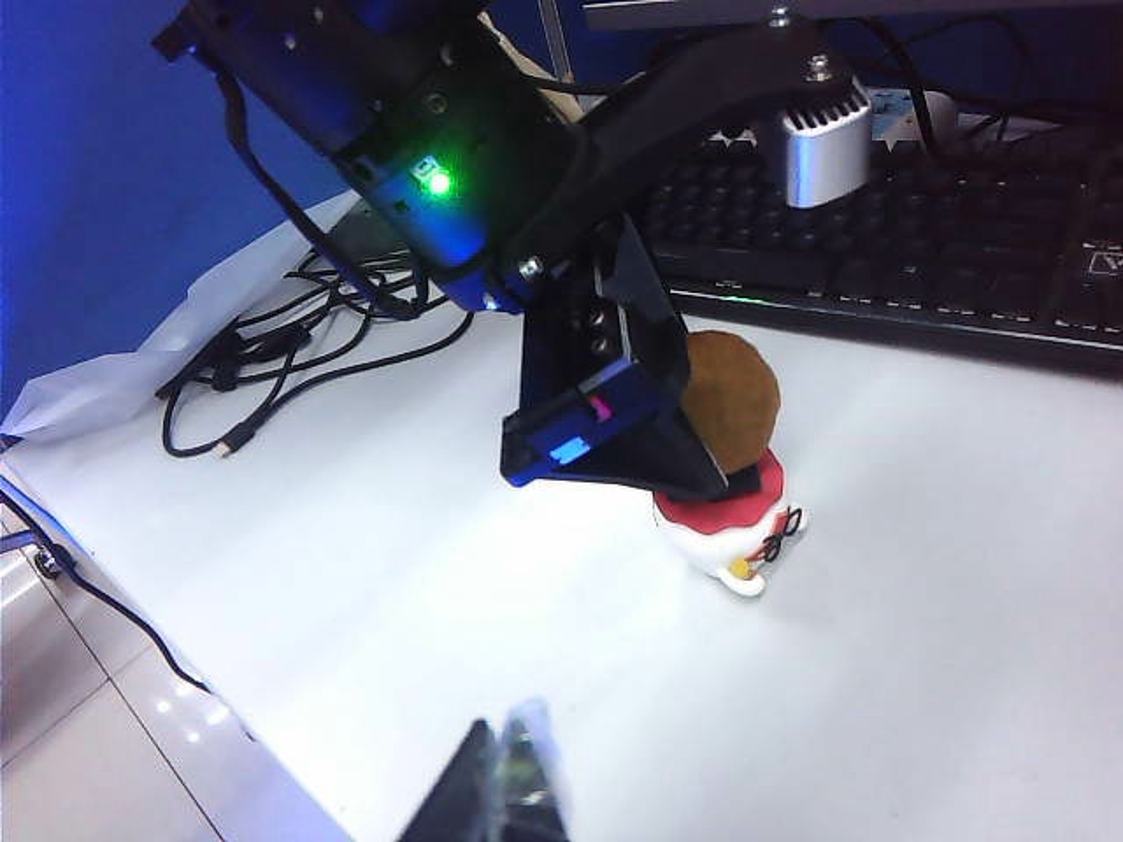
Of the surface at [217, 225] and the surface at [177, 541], the surface at [217, 225] is higher.
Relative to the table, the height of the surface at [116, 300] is 6.0 cm.
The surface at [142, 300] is 5.0 cm above the table.
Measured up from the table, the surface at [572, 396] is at 15.3 cm.
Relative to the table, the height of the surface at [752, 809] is 0.0 cm.
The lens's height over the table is 27.8 cm.
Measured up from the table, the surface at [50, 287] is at 8.9 cm.
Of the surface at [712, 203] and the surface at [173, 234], the surface at [173, 234] is higher.
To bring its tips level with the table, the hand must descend 19.1 cm.
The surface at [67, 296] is 7.8 cm above the table.
